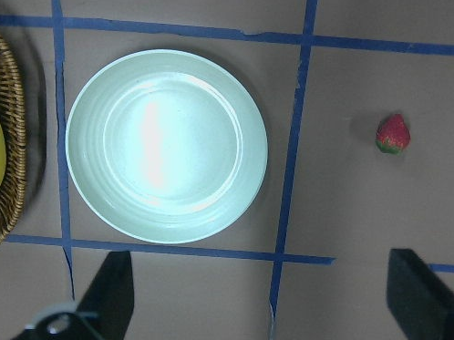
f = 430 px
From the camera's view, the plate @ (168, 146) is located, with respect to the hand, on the left.
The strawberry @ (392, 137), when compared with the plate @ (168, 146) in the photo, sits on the right.
